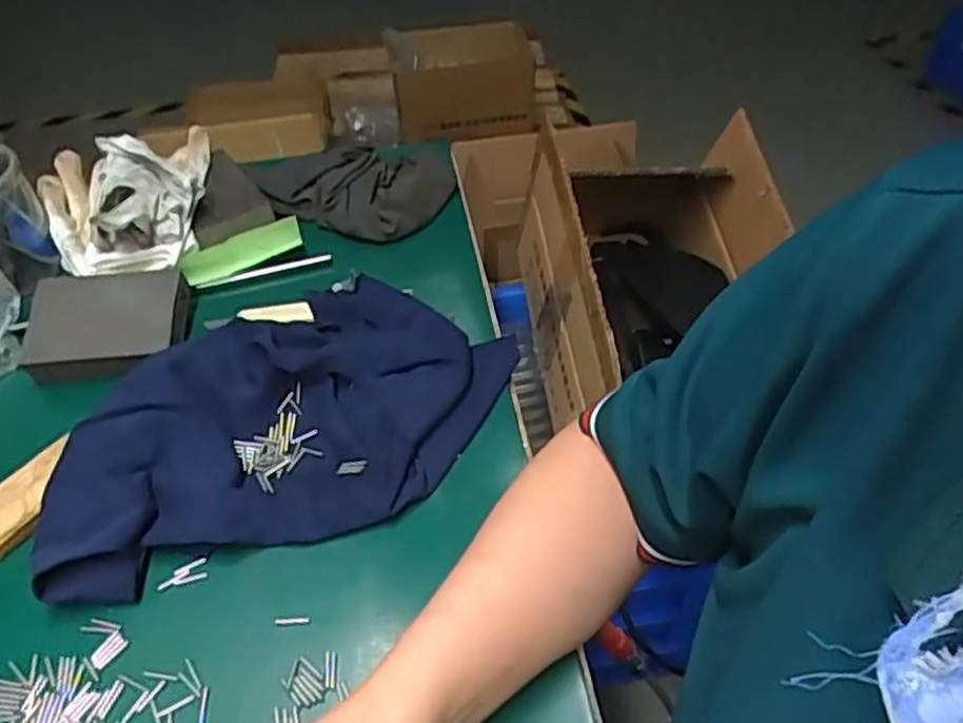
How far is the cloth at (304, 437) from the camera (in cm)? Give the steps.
Opposite edges: (36, 526), (519, 357)
Real span ~ 32.3 cm
Span in pixels = sqrt((519 - 36)**2 + (526 - 357)**2) = 512 px
Focal length ~ 760 px
Depth = focal length * real span / span in pixels = 760 * 32.3 / 512 = 47.9 cm
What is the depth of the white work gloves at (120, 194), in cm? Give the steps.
Opposite edges: (36, 191), (205, 191)
Real span ~ 13.2 cm
Span in pixels = 205 - 36 = 169 px
Depth = focal length * real span / span in pixels = 760 * 13.2 / 169 = 59.4 cm
